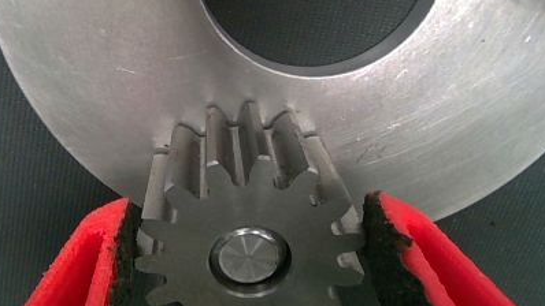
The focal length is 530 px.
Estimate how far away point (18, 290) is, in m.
0.138
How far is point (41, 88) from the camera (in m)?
0.113
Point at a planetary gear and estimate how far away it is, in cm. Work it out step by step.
Position in the image: (249, 237)
Edge pixels: (143, 226), (359, 226)
Apparent size = 359 - 143 = 216 px
Real size ≈ 3.7 cm
Distance = focal length * real size / apparent size = 530 * 3.7 / 216 = 9.1 cm
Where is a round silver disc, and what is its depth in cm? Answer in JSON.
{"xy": [115, 49], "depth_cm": 11.0}
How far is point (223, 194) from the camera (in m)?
0.087
